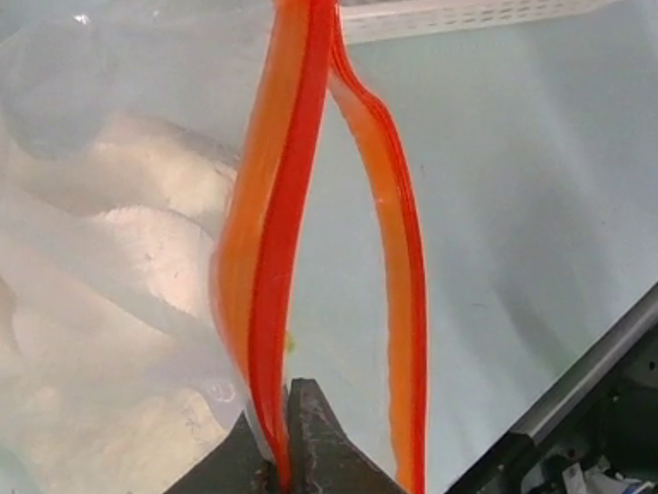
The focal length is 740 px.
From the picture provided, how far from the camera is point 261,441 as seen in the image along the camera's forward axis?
0.105m

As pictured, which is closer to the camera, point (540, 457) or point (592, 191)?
point (540, 457)

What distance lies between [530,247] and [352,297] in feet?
0.476

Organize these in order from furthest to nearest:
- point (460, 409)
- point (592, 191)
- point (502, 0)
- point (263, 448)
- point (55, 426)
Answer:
point (592, 191) > point (460, 409) > point (502, 0) > point (55, 426) > point (263, 448)

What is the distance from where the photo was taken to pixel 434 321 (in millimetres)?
450

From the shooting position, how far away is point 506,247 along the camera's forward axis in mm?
485

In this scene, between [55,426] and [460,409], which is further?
[460,409]

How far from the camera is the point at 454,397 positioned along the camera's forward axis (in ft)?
1.487

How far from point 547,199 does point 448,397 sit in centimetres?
15.5

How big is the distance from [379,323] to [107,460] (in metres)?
0.172

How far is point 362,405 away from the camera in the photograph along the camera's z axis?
1.371 ft

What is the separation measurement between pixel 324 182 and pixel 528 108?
17.0cm

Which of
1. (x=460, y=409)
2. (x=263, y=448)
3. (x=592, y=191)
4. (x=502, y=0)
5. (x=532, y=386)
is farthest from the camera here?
(x=592, y=191)

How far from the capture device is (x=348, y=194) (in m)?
0.427

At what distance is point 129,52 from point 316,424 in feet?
0.928

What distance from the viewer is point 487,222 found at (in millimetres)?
479

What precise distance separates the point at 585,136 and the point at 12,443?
0.420 m

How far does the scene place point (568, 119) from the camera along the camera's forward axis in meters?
0.525

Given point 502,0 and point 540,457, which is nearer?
point 502,0

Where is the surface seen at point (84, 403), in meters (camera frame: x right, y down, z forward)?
(-0.111, 0.071, 0.327)

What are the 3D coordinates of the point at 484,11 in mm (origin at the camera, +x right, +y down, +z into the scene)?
(88, -133, 435)

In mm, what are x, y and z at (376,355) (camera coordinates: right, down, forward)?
(27, 64, 426)

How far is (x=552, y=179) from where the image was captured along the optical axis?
1.681 feet
